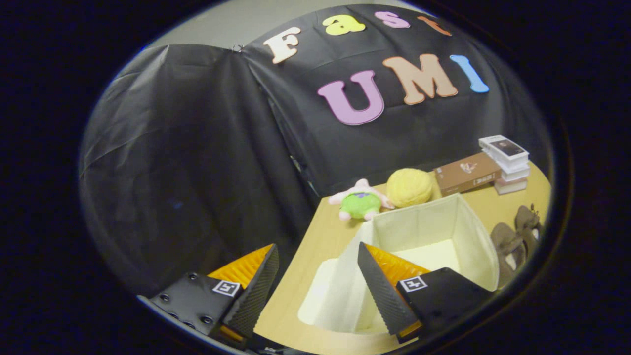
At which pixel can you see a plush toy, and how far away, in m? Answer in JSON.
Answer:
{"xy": [361, 203], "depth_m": 0.486}

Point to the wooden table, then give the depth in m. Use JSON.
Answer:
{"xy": [315, 237], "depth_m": 0.523}

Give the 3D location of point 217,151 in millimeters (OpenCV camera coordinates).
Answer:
(-429, -137, 611)

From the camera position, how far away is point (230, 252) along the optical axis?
536mm

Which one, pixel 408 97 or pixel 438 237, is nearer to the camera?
pixel 438 237

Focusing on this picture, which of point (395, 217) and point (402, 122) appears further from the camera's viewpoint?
point (402, 122)

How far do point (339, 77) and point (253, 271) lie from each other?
0.98 metres

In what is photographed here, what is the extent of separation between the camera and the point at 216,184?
58.4 cm

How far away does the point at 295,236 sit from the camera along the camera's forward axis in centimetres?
91.1

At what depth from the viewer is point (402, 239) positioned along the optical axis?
0.31 meters

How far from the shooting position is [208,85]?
21.84 inches

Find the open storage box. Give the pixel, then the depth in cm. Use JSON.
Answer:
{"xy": [434, 232], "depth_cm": 27.1}

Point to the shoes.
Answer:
[515, 242]

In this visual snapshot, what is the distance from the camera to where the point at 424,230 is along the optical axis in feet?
0.91

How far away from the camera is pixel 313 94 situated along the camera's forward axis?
842 millimetres

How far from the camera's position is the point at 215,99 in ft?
1.97

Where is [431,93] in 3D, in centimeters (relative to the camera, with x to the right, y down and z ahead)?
(60.4, -51.9, 57.2)

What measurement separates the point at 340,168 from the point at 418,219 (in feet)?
2.43

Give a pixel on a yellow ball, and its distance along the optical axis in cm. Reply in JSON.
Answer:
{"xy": [409, 186], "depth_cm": 45.4}

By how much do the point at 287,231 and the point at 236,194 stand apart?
15.17 inches

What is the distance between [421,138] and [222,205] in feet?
3.39
